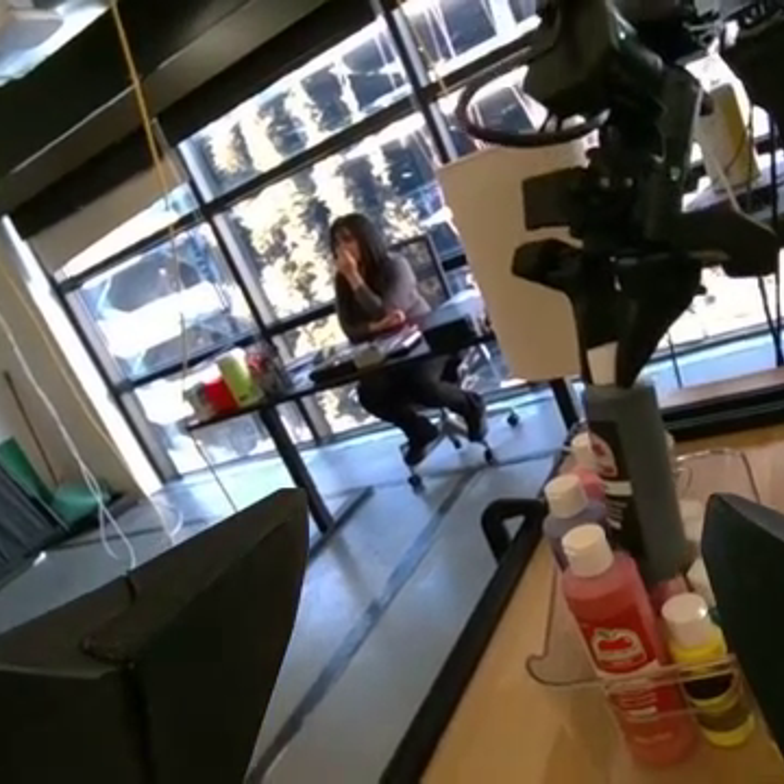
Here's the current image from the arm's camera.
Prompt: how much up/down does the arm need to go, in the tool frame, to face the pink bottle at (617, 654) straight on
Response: 242 millimetres down.

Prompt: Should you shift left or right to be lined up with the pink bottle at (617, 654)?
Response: Right.

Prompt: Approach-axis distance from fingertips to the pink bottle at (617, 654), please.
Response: 260 millimetres.

